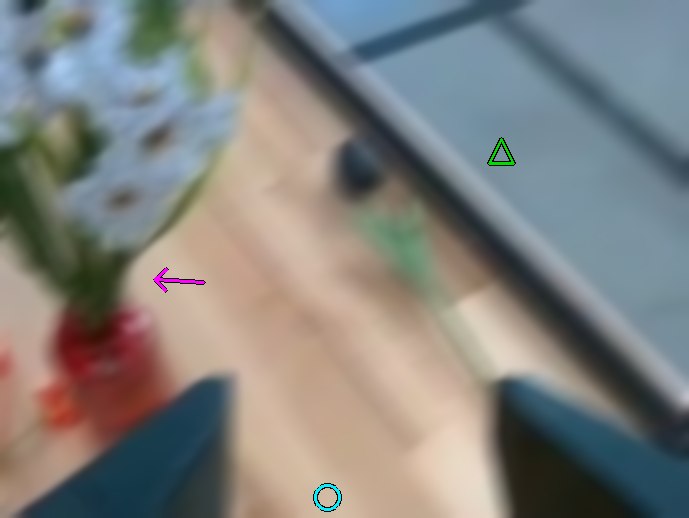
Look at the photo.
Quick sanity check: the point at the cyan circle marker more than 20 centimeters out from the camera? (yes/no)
yes
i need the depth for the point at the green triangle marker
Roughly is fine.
approx. 183 centimeters
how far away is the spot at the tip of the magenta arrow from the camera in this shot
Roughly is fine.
approx. 54 centimeters
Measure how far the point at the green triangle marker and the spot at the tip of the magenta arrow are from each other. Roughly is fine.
approx. 140 centimeters
